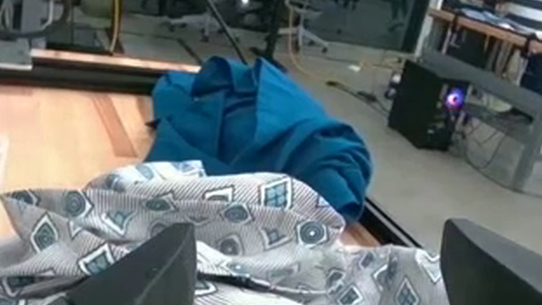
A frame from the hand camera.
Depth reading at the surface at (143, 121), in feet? about 2.2 feet
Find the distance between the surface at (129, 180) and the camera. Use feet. about 1.0 feet
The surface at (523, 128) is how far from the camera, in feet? about 10.8 feet
